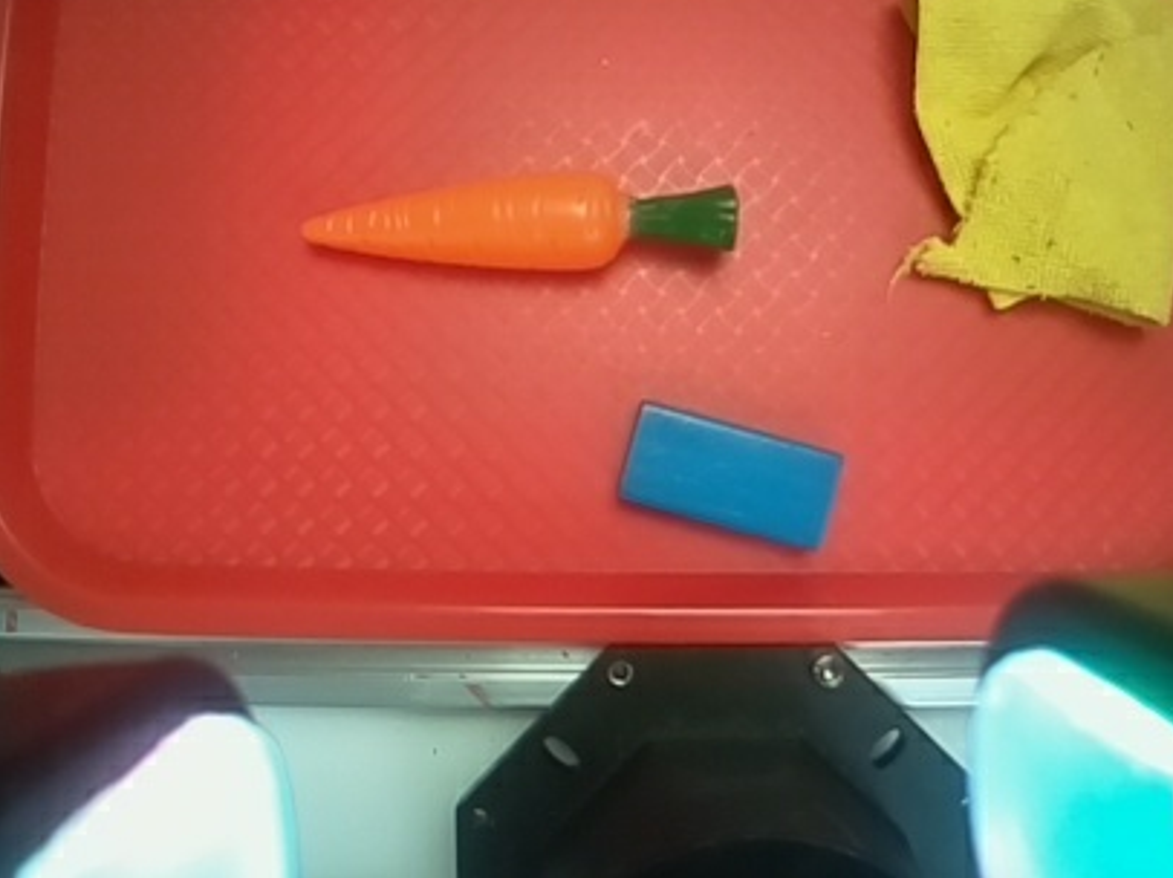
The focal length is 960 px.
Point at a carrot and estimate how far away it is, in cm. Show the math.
Location: (483, 220)
Edges: (304, 223), (738, 223)
Span in the image = 738 − 304 = 434 px
Actual span ≈ 12.7 cm
Depth = focal length × actual span / span in the image = 960 × 12.7 / 434 = 28.1 cm
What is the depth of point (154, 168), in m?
0.292
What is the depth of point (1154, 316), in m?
0.280
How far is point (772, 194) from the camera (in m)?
0.294
